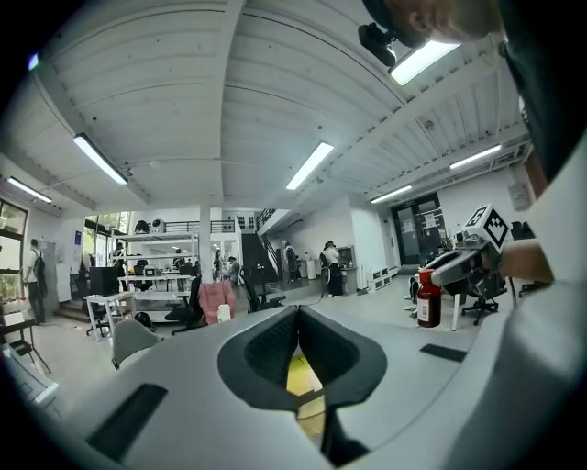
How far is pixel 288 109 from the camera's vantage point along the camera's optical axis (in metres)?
1.297

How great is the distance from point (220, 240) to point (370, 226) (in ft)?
26.367

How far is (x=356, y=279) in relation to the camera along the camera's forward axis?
3.608m

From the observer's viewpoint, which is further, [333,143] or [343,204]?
[343,204]

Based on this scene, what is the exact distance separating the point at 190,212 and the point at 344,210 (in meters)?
7.990

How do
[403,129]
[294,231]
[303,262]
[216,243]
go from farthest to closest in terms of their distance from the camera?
[216,243] > [294,231] > [303,262] > [403,129]

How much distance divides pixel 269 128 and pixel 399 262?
5734mm

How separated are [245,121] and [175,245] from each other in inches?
319.42

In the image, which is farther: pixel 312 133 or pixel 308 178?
pixel 308 178

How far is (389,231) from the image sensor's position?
4541mm

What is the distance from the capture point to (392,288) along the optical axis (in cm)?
310.7

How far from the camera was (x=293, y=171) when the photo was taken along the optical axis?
8.619 ft

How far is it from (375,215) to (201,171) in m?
4.851

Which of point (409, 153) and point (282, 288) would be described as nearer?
point (409, 153)

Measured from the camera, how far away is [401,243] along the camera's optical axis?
4.541 m

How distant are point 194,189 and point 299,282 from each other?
4.082 metres

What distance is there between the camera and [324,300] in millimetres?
3342

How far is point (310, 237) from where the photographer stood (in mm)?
5340

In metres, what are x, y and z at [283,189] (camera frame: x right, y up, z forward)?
(-0.304, 1.171, 3.369)

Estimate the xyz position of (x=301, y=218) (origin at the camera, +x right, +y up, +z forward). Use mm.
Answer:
(222, 719, 5746)

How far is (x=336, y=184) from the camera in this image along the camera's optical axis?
3332 mm

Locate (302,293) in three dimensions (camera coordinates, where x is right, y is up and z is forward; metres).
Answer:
(0.179, -1.647, 3.812)

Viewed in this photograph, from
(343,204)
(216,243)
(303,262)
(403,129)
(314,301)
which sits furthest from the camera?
(216,243)
